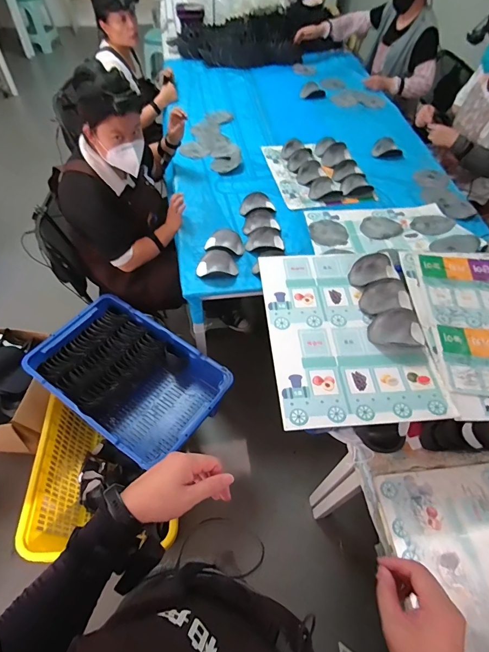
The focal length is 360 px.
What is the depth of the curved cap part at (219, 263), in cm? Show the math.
Edge pixels: (195, 269), (238, 269)
Real size ≈ 14.8 cm
Size in the image = 238 − 195 = 43 px
Distance = focal length × real size ÷ size in the image = 360 × 14.8 ÷ 43 = 123.9 cm
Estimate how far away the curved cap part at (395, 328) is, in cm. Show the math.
Edge pixels: (367, 328), (420, 329)
Real size ≈ 13.3 cm
Size in the image = √((420 − 367)² + (329 − 328)²) = 53 px
Distance = focal length × real size ÷ size in the image = 360 × 13.3 ÷ 53 = 90.3 cm
